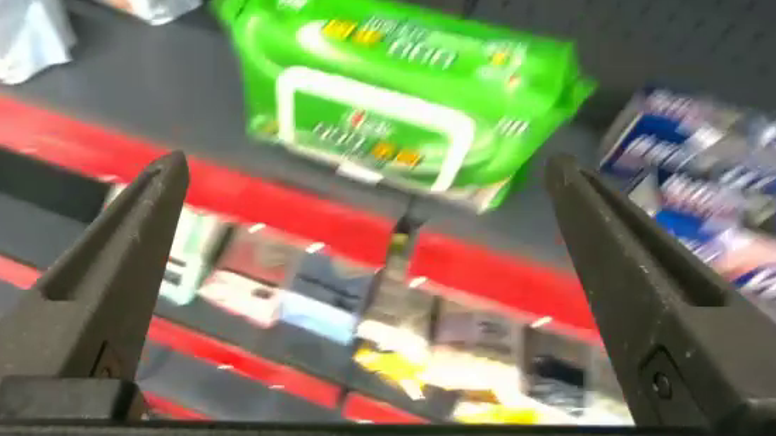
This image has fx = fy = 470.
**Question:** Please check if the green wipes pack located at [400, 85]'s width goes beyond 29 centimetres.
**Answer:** no

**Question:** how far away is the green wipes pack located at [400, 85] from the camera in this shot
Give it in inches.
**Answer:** 10.0 inches

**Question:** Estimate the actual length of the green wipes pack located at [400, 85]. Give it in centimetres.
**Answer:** 18.4 centimetres

